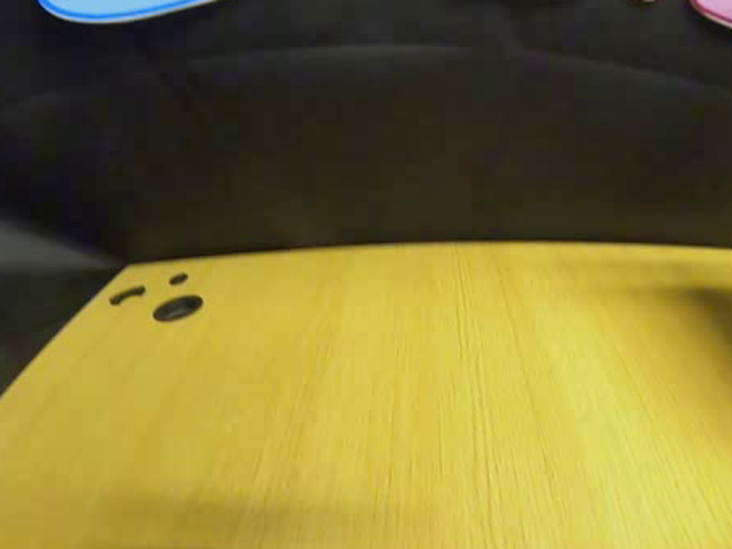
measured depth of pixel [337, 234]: 22.5 inches
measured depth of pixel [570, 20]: 15.2 inches
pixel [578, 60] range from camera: 16.2 inches
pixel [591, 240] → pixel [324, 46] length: 14.3 inches
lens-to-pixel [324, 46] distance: 16.6 inches
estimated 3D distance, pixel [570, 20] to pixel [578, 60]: 1.8 inches
